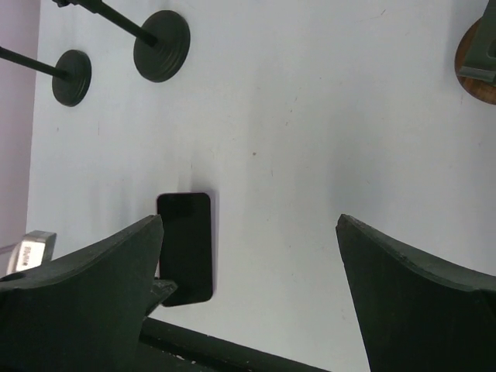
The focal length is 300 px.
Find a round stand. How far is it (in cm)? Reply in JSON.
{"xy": [70, 91], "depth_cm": 58.8}
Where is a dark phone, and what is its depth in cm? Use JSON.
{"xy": [184, 263], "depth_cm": 41.3}
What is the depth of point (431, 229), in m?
0.291
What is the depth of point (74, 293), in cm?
7.6
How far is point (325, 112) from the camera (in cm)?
34.9
